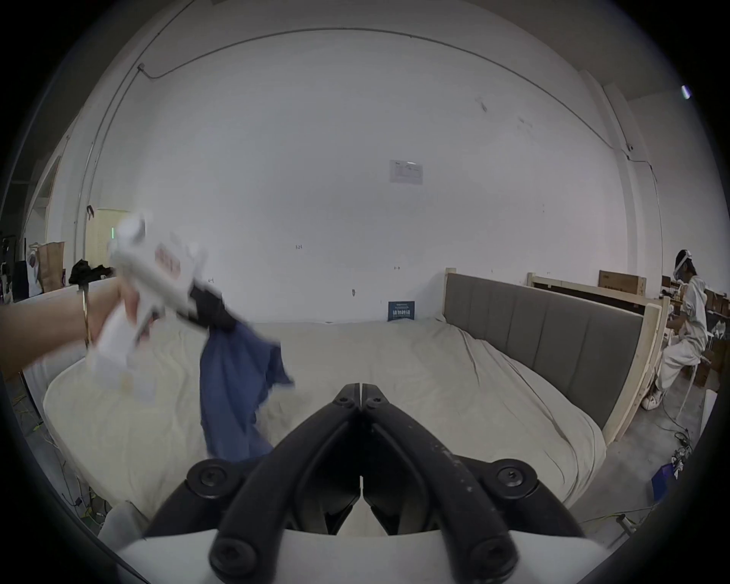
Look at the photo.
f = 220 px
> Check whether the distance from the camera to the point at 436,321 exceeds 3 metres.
No.
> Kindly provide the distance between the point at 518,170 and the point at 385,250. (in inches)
55.3 inches.
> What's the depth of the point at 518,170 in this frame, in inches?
52.5 inches.
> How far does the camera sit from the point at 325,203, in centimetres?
124.8 centimetres.
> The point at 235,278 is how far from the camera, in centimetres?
125.2 centimetres.
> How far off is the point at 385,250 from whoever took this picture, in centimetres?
133.1 centimetres.
